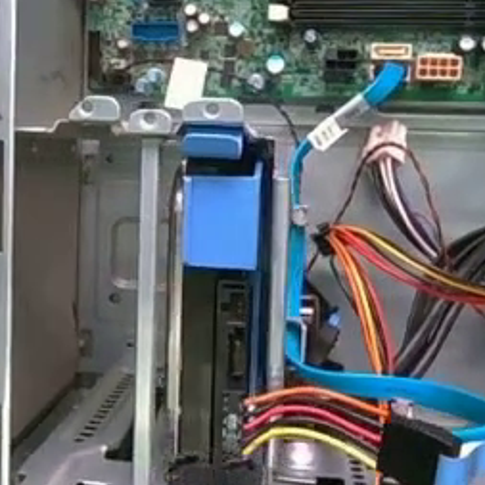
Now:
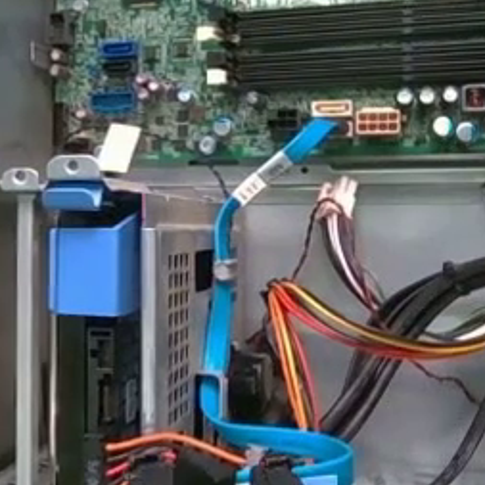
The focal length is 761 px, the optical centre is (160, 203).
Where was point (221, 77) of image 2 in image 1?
[283, 14]
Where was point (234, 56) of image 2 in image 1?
out of view
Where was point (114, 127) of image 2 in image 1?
[179, 62]
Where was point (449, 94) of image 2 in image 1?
out of view
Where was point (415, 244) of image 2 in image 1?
[458, 189]
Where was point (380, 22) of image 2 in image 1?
out of view
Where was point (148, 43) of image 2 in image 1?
out of view
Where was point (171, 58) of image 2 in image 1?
out of view
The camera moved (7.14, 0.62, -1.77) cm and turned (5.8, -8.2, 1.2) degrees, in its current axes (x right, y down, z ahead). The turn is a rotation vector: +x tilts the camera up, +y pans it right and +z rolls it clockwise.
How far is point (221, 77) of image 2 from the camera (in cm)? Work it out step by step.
Match in image 1: (283, 14)
Lens distortion: small
Without the rotation = (283, 14) rotated by (-5.8, 8.2, -1.2) degrees = (391, 86)
Disparity in x = 391 − 221 = 170 px
Pixels from centre = 391 − 160 = 231 px
Depth = (focal length × move right − pixels from centre × move ahead) / disparity = (761 × 7.14 − 231 × (-1.77)) / 170 = (5433.54 − (-408.87)) / 170 = 5842.41 / 170 = 34.4 cm
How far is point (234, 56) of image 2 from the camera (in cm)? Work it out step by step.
Match in image 1: out of view, so can't triangulate
Depth ≈ 35.4 cm
